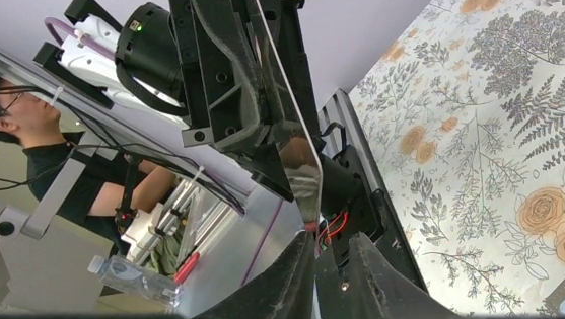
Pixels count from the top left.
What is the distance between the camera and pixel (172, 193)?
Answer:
Roughly 148.6 centimeters from the viewpoint.
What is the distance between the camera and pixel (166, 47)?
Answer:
Roughly 32.3 centimeters from the viewpoint.
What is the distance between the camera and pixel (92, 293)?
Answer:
Roughly 232.2 centimeters from the viewpoint.
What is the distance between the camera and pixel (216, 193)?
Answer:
Roughly 86.5 centimeters from the viewpoint.
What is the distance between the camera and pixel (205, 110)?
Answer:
Roughly 26.9 centimeters from the viewpoint.
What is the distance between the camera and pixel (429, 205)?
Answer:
Roughly 41.4 centimeters from the viewpoint.
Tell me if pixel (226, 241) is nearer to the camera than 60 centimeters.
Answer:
No
